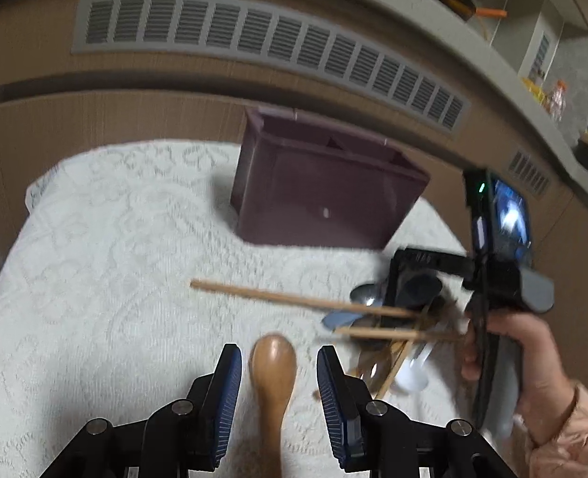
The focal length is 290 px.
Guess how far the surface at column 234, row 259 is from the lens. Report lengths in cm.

It's roughly 24.6 cm from the lens.

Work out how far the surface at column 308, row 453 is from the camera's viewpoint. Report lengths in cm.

About 14.0 cm.

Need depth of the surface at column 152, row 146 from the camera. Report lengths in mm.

330 mm or so.

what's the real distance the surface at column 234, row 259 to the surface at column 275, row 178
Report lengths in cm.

Roughly 7.7 cm in a straight line.

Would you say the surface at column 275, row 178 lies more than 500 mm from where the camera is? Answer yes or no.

no

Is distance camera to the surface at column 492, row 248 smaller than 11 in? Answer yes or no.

yes

